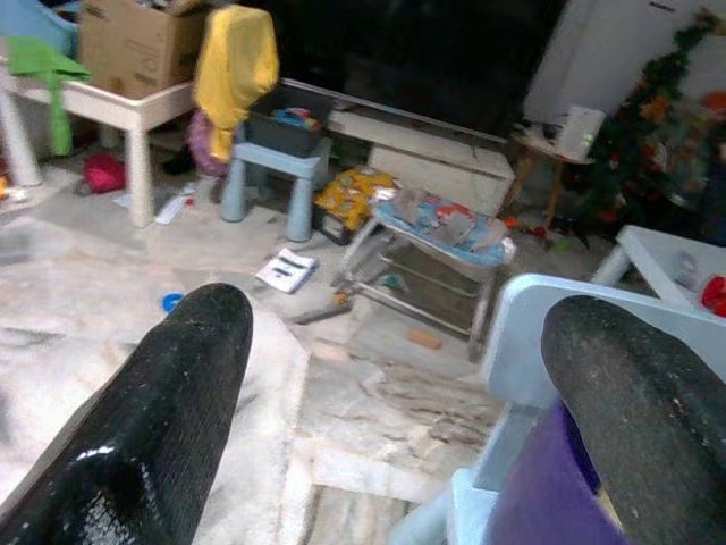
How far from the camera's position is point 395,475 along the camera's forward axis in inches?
38.43

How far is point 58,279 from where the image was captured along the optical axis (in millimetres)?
1146

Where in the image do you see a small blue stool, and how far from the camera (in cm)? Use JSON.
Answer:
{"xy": [301, 166], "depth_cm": 138.8}

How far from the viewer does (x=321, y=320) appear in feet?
4.150

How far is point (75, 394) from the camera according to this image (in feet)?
3.084

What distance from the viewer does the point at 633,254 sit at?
115.5 centimetres

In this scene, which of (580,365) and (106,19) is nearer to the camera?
(580,365)

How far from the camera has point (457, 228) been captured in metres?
1.515

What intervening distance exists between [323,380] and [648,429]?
1080mm

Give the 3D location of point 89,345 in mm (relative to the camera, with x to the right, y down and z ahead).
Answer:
(-623, 163, 1029)

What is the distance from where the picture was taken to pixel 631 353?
0.248 feet

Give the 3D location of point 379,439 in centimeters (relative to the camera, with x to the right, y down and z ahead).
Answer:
(2.8, 37.2, 102.8)

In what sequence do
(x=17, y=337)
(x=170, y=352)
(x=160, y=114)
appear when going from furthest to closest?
1. (x=160, y=114)
2. (x=17, y=337)
3. (x=170, y=352)

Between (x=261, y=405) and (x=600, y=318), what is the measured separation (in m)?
1.016

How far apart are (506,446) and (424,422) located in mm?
430

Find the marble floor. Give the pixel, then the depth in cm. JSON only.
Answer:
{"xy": [376, 420], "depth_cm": 106.3}

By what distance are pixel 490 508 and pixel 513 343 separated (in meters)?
0.288

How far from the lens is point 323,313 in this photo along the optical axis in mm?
1287

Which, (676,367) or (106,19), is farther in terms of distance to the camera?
(106,19)
